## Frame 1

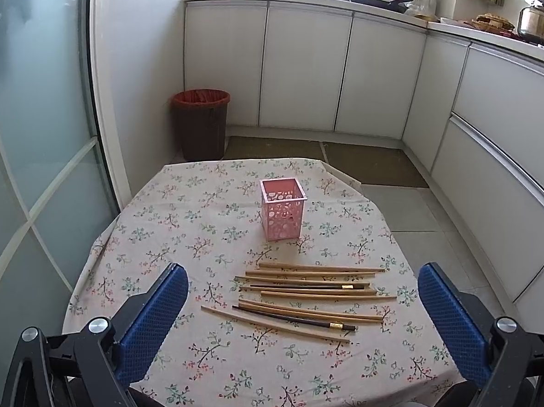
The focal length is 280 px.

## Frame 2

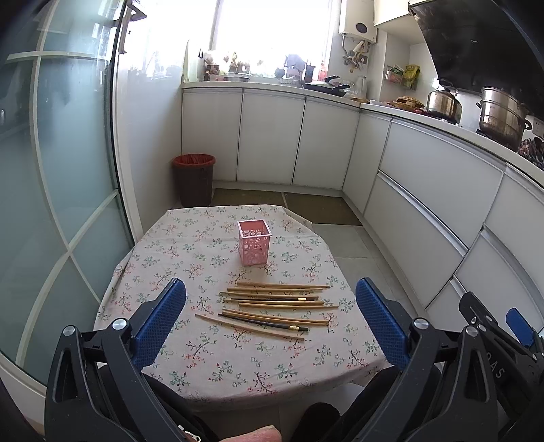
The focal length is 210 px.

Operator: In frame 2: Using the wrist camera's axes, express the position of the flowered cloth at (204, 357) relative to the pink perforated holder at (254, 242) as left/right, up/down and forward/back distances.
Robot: left: 8.7cm, then down: 21.2cm, then back: 19.6cm
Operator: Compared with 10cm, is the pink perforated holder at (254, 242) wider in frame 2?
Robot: no
